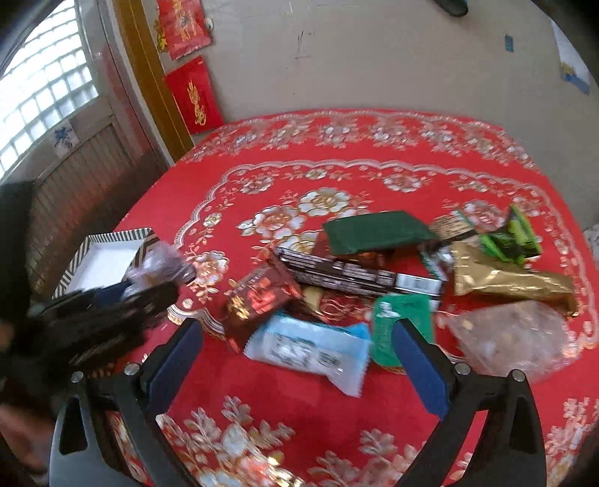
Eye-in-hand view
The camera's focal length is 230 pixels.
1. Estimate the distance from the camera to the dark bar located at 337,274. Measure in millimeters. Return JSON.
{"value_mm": 175}
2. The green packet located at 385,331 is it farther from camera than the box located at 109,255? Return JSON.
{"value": false}
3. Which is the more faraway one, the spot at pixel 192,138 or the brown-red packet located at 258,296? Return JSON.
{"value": "spot at pixel 192,138"}
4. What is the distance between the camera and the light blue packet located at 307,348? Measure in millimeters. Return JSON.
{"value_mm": 143}
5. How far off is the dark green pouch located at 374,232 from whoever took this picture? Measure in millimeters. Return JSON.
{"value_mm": 180}
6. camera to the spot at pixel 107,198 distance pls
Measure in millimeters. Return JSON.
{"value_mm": 483}
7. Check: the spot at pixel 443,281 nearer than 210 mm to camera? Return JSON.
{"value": true}
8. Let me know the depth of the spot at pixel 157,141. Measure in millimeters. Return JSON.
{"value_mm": 604}
